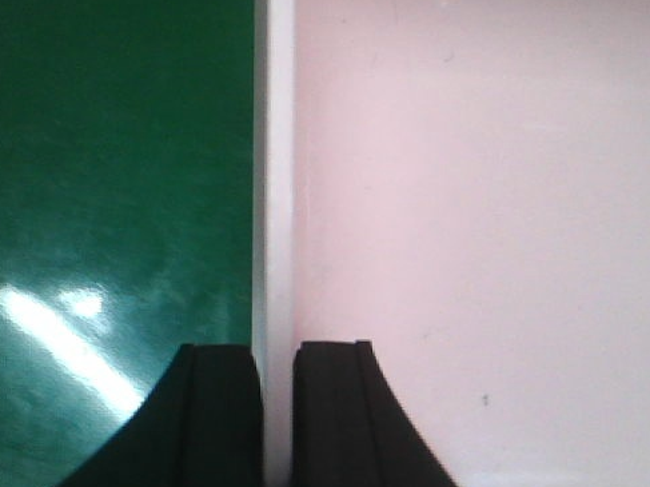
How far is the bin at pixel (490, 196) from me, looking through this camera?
20.6 cm

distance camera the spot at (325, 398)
9.1 cm

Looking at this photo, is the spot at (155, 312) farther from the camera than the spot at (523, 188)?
yes

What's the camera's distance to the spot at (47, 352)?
30.4 cm

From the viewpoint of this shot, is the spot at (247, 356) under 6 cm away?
no

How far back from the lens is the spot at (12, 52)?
34.3 cm

